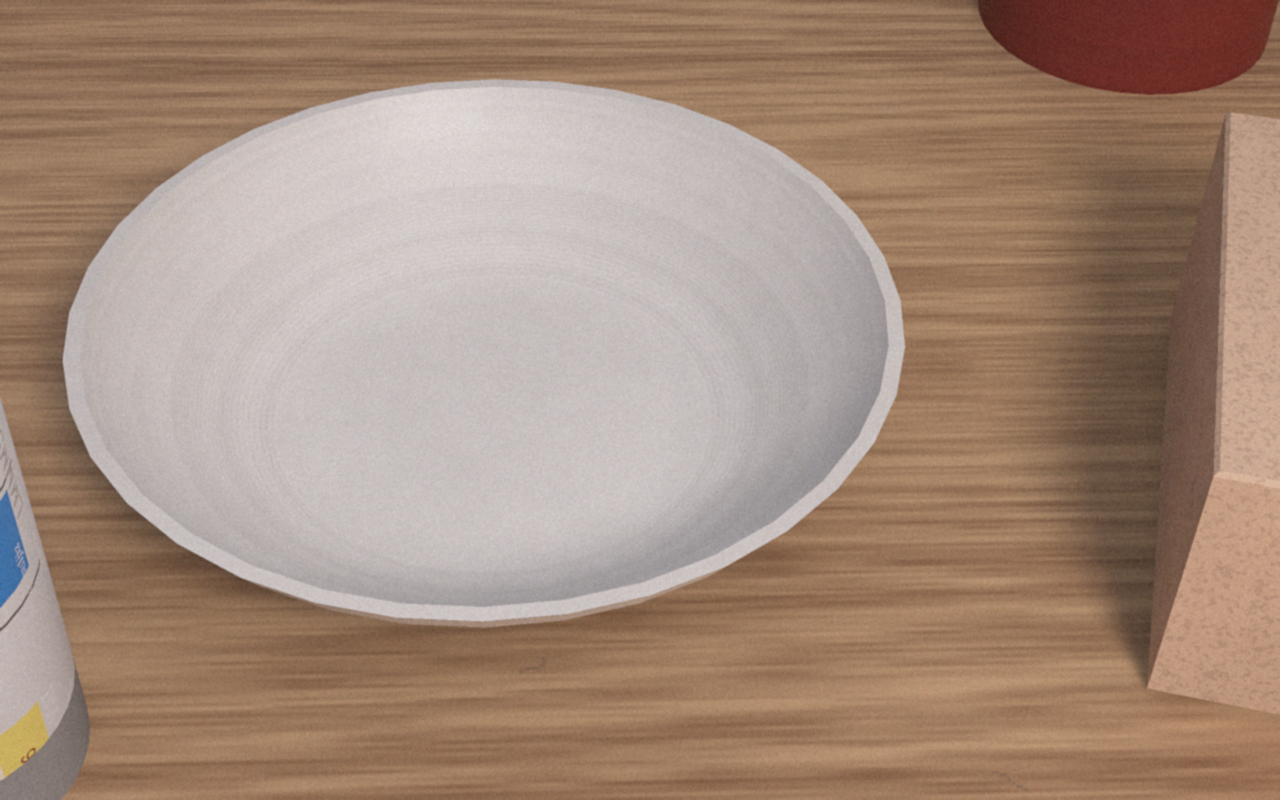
[INFO] the bowl near <484, 351> vs point <1249, 0> closest: bowl near <484, 351>
[INFO] point <270, 277> to the bowl near <484, 351> straight line (mm): 48
[INFO] proximity winner point <270, 277> vs point <407, 77>: point <270, 277>
[INFO] greater camera distance (point <337, 85>, point <748, 594>): point <337, 85>
[INFO] point <1249, 0> to point <714, 180> dist (mm): 155
[INFO] depth reading for point <792, 209> (mm): 392
[INFO] est. distance point <792, 209> to point <748, 594> (mm): 89
